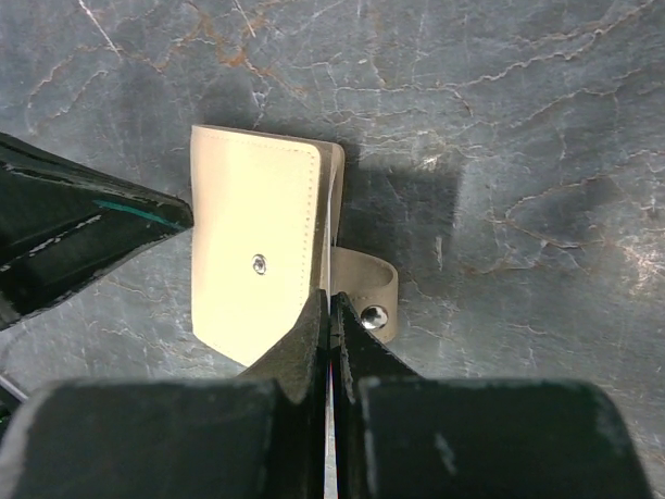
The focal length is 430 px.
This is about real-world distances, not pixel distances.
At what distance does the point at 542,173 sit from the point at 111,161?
225 millimetres

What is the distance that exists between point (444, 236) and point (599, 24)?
7.7 cm

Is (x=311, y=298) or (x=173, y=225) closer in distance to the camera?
(x=311, y=298)

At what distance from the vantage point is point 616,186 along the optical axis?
0.125 meters

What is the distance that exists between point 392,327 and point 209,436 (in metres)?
0.138

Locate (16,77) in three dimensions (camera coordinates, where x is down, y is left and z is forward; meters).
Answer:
(-0.111, 0.205, 0.275)

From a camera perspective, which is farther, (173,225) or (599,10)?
(173,225)

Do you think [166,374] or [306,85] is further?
[166,374]

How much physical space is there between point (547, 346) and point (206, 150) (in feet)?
0.506

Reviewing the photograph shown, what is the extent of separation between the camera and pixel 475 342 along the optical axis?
15.8 centimetres

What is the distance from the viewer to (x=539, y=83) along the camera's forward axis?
129 mm

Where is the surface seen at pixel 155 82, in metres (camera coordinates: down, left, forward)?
(-0.084, 0.088, 0.212)

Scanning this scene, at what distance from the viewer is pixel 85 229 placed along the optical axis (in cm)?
17.7

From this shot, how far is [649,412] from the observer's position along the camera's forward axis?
134 millimetres

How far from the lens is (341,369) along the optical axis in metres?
0.084

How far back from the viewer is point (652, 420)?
0.134 meters

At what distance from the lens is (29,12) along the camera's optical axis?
25.2cm
